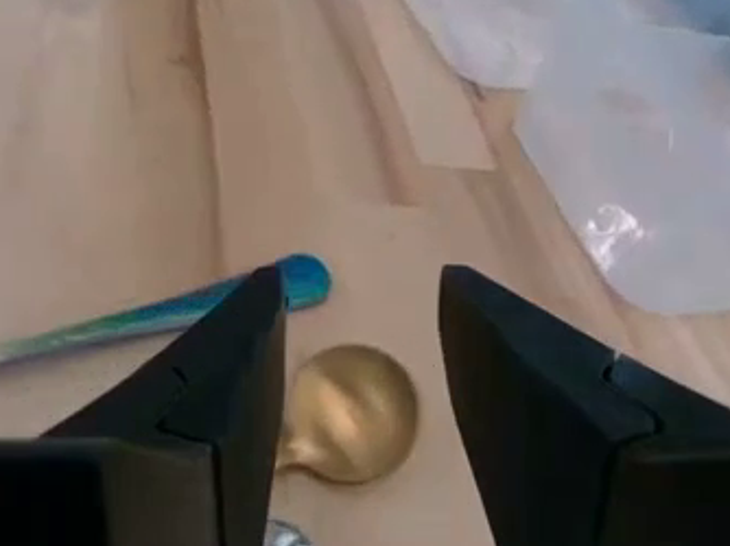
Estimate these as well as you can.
Looking at the wrist camera feed, what's the up/down separation between the gold spoon at (350, 407) and the gripper's pointing line?
a. up by 8.1 centimetres b. down by 8.1 centimetres
b
Which way, and how far, should the hand shift sideways to be centered on the patterned teal handle at (313, 285)?
Left by 0.9 centimetres
How far in front of the tool tip does the gold spoon at (350, 407) sit along the gripper's axis, ignoring sideways offset?
a. 74.9 centimetres b. 15.8 centimetres c. 7.3 centimetres d. 34.4 centimetres
c
